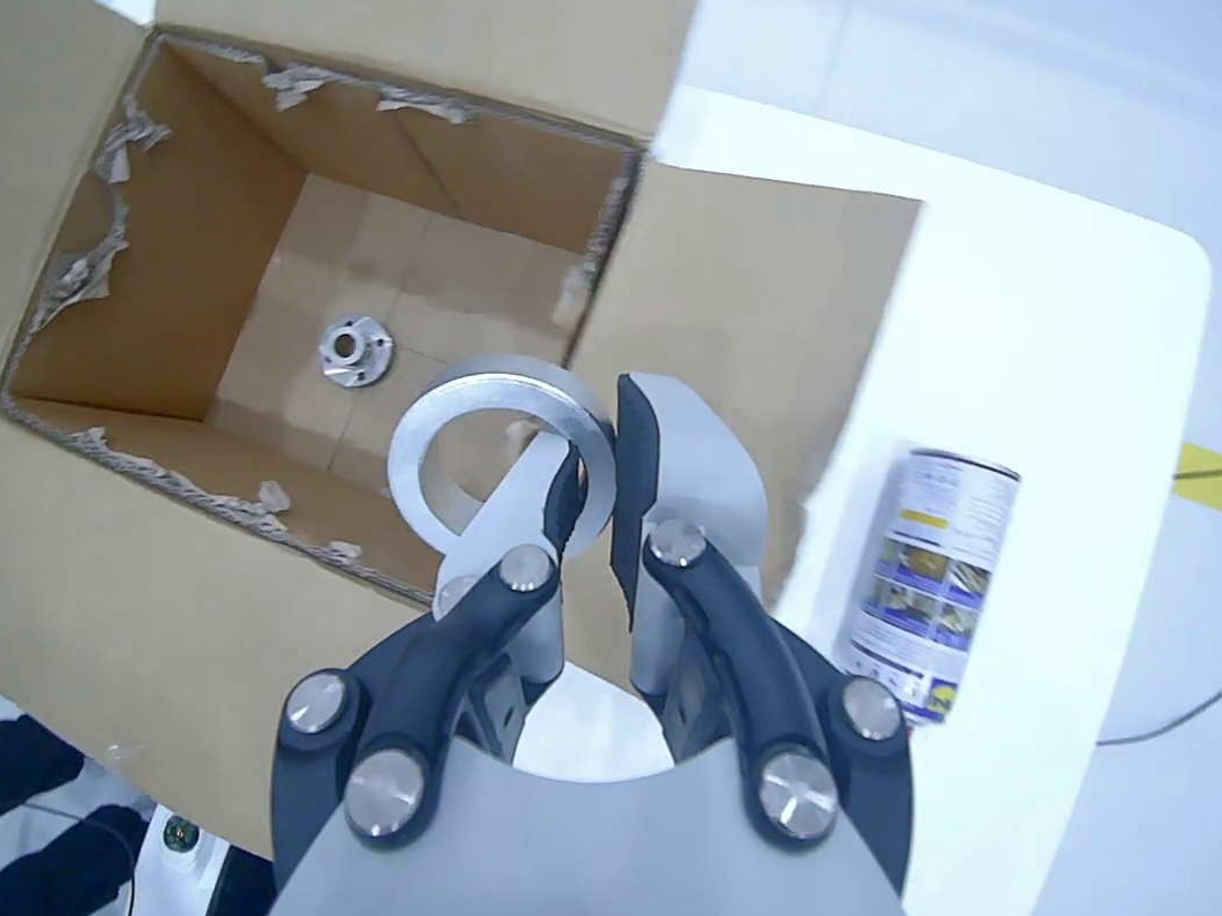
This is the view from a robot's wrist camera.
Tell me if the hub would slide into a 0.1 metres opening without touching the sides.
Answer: Yes.
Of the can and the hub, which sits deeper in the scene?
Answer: hub
